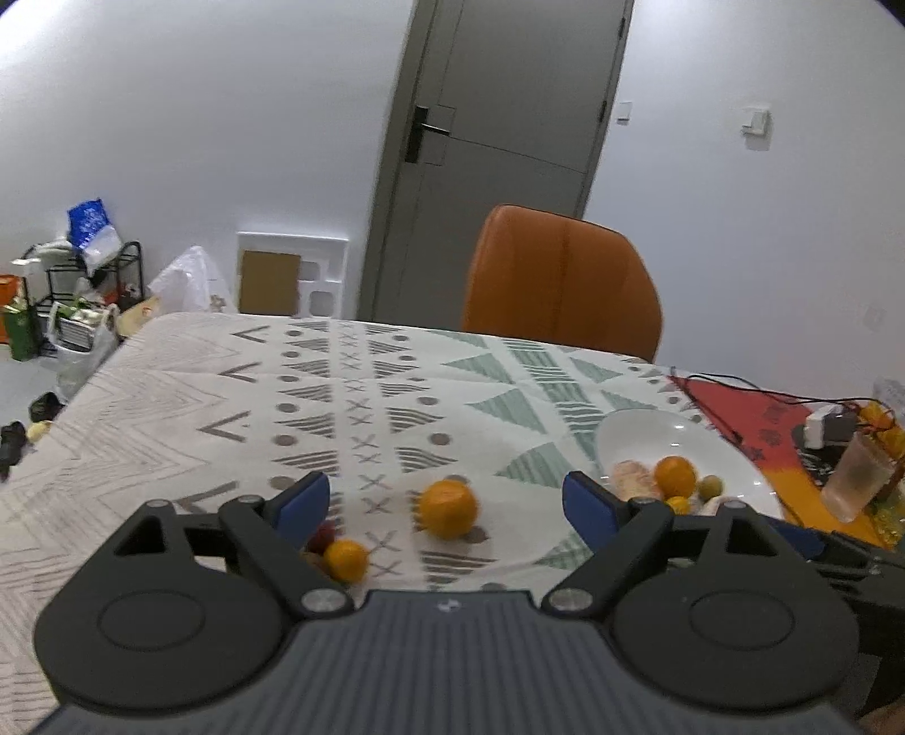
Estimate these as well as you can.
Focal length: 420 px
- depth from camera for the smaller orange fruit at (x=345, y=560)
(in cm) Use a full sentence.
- The smaller orange fruit at (x=345, y=560) is at a depth of 21.0 cm.
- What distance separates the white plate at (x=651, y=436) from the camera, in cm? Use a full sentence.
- The white plate at (x=651, y=436) has a depth from the camera of 37.4 cm.
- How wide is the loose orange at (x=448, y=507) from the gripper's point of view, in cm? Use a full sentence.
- Side to side, the width of the loose orange at (x=448, y=507) is about 4.1 cm.
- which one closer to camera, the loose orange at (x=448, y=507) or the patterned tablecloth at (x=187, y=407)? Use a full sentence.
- Between the loose orange at (x=448, y=507) and the patterned tablecloth at (x=187, y=407), the one more in the foreground is the loose orange.
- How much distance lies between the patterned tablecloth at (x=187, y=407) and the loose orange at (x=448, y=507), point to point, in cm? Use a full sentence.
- The loose orange at (x=448, y=507) lies at a distance from the patterned tablecloth at (x=187, y=407) of about 23.0 cm.
